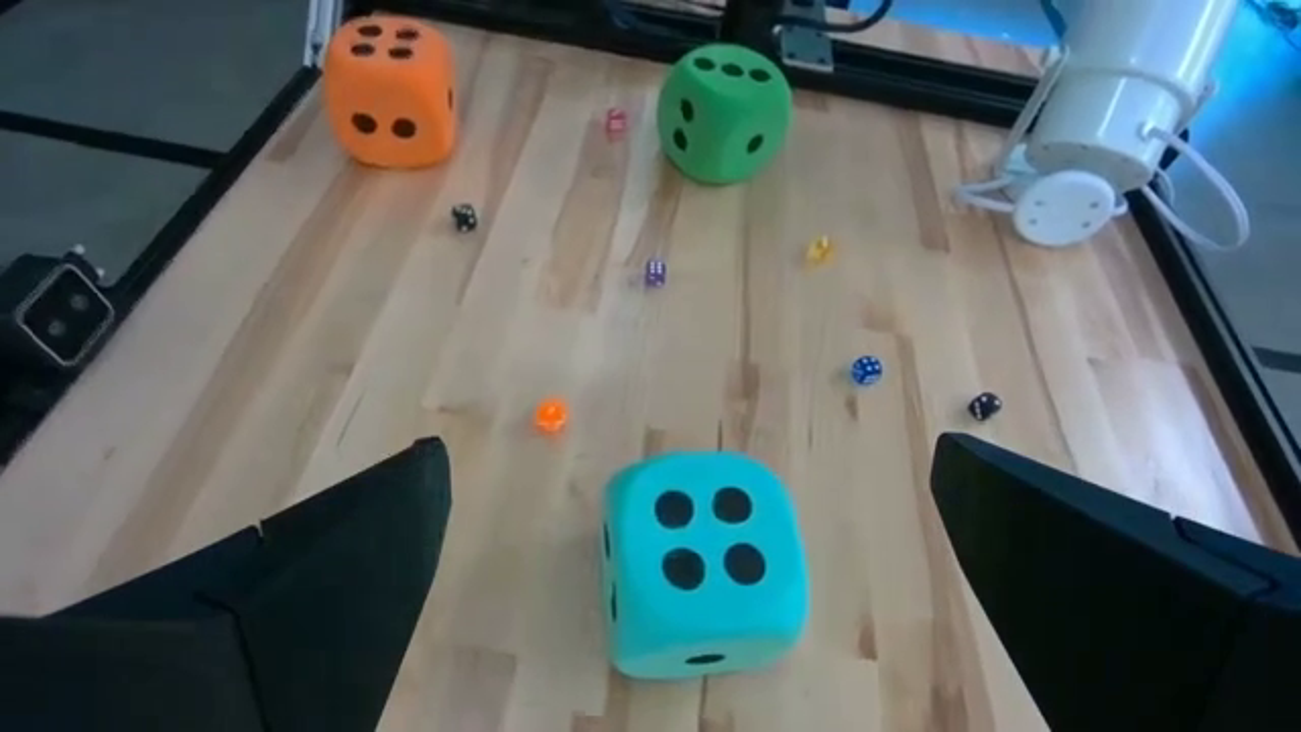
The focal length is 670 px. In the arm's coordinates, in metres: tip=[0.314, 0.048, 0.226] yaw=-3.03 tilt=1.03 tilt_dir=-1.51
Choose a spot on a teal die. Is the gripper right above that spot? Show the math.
Teal die: pixel (700, 560)
Spot straight below the gripper: below the image
Offset right in the image: about 0.022 m
Offset up in the image: about 0.051 m
Image right, in the arm's axes = (cos(yaw), sin(yaw)) = (cos(-3.03), sin(-3.03)) = (-0.994, -0.111)
Image up, in the arm's axes = (-sin(yaw), cos(yaw)) = (0.111, -0.994)
Move = offset right * image right + offset up * image up = 0.022 * (-0.994, -0.111) + 0.051 * (0.111, -0.994) = (-0.016, -0.053) m
New position = tip + move = (0.314, 0.048) + (-0.016, -0.053) = (0.298, -0.005) m
Distance to move = sqrt((-0.016)^2 + (-0.053)^2) = 0.055 m
Lined up (within 0.02 m)? 0.055 >= 0.02, so no
